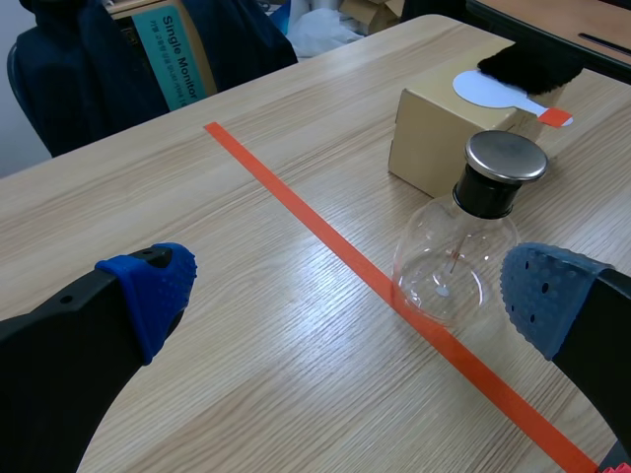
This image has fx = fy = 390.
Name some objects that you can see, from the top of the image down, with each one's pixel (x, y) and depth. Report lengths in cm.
1. white plastic bag: [317, 32]; 204.7 cm
2. monitor cardboard box: [163, 33]; 54.1 cm
3. black fluffy brush: [536, 71]; 36.2 cm
4. black chair: [15, 79]; 51.7 cm
5. dark blue jacket: [82, 82]; 51.2 cm
6. orange tape strip: [554, 117]; 32.9 cm
7. beige cardboard box: [434, 125]; 36.7 cm
8. orange tape strip: [569, 457]; 26.2 cm

